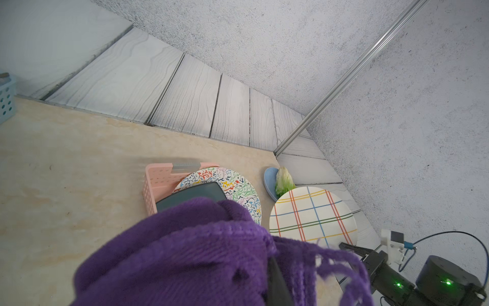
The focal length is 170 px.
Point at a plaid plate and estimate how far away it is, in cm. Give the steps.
Location: (309, 214)
Endpoints: (274, 206), (356, 225)
Apparent size = √((356 − 274)² + (225 − 206)²) = 84 px
Actual size ≈ 21.3 cm
Distance from the camera = focal length × actual size / apparent size = 170 × 21.3 / 84 = 43.1 cm
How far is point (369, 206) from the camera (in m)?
0.682
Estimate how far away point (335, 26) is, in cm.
56.6
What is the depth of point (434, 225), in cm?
55.0
